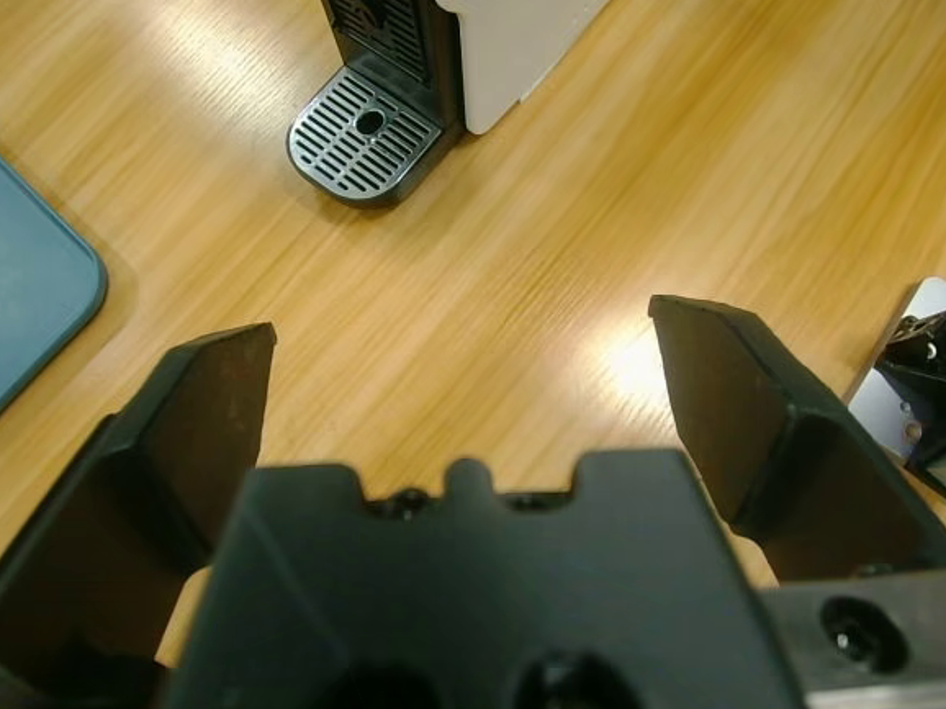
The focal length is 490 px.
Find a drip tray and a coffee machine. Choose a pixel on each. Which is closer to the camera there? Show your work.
Drip tray: pixel (357, 139), depth ≈ 30.5 cm
Coffee machine: pixel (450, 23), depth ≈ 23.6 cm
Comparison: 23.6 < 30.5
Closer to the camera: coffee machine
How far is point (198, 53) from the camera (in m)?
0.357
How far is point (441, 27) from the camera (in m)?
0.234
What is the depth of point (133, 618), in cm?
7.7
